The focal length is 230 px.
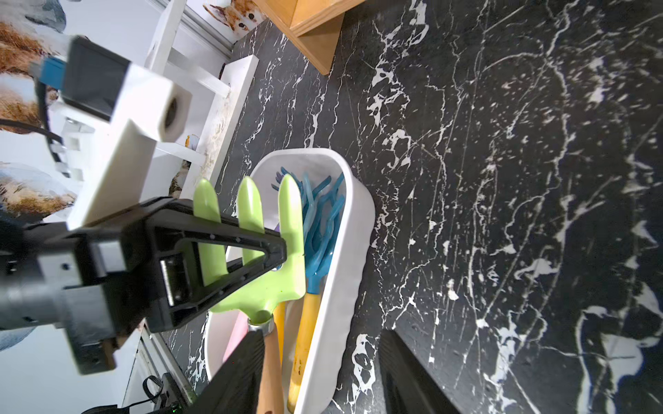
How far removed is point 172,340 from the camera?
486 mm

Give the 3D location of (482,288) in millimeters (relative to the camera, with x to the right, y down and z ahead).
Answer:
(118, 53, 168)

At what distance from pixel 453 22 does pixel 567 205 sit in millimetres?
194

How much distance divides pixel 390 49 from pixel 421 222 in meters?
0.206

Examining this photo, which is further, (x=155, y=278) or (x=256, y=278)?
(x=256, y=278)

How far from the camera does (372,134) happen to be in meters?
0.268

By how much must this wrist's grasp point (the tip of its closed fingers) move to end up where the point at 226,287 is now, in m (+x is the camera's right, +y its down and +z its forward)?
(-0.067, 0.000, 0.067)

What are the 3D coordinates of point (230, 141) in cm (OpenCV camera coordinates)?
(-20.5, -14.3, 52.2)

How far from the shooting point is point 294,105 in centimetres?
39.0

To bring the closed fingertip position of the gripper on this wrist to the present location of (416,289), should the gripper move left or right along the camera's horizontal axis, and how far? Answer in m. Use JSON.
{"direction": "right", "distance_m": 0.081}

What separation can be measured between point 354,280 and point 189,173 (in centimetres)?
55.2

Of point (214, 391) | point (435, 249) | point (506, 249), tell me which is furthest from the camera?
point (435, 249)

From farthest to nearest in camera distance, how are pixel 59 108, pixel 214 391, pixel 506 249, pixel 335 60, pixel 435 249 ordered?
pixel 335 60
pixel 435 249
pixel 506 249
pixel 59 108
pixel 214 391

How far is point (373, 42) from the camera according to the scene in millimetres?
302

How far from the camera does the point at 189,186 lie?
0.582 metres

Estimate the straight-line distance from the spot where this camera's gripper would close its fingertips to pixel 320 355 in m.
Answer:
0.114

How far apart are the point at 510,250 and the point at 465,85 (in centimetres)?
14.1

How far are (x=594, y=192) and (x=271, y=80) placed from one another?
18.87 inches

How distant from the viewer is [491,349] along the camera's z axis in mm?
157

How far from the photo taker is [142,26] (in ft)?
1.783

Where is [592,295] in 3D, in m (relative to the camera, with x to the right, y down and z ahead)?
(0.158, 0.046, 0.135)

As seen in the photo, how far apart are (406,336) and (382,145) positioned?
0.576 ft

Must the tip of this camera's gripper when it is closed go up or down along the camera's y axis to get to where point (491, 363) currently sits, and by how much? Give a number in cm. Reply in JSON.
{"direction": "down", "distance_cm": 4.6}

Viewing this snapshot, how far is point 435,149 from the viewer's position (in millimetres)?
215

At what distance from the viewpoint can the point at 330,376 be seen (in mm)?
210

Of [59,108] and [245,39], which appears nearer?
[59,108]

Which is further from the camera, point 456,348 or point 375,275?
point 375,275
